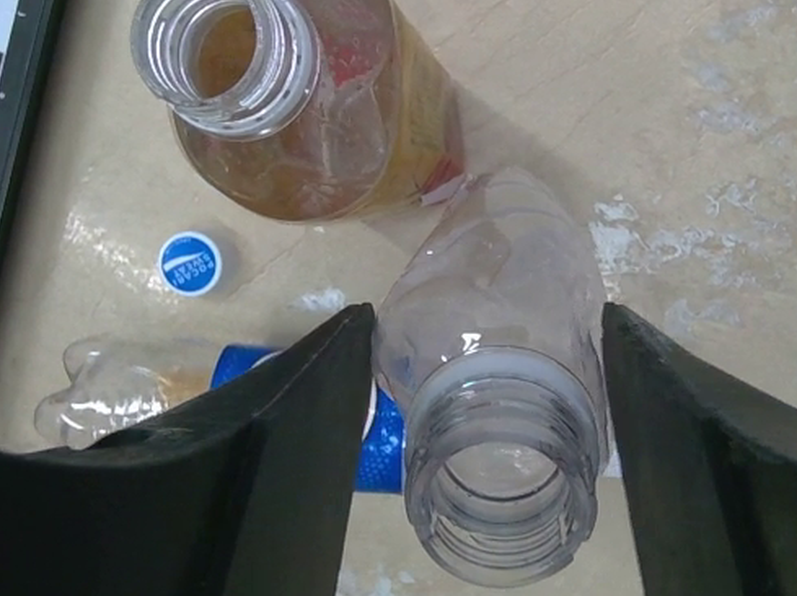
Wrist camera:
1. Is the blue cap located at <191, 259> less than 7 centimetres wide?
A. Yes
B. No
A. Yes
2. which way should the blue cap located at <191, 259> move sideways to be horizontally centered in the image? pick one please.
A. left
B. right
B. right
